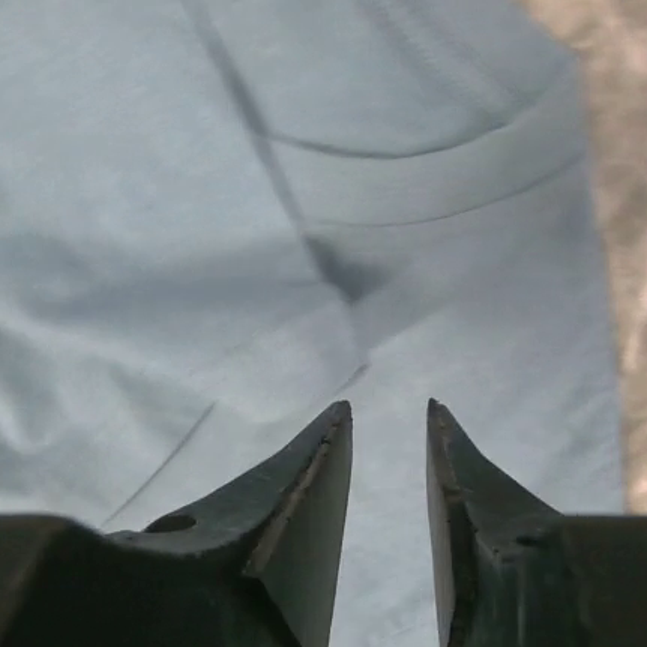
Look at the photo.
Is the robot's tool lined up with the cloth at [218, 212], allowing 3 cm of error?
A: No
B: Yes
A

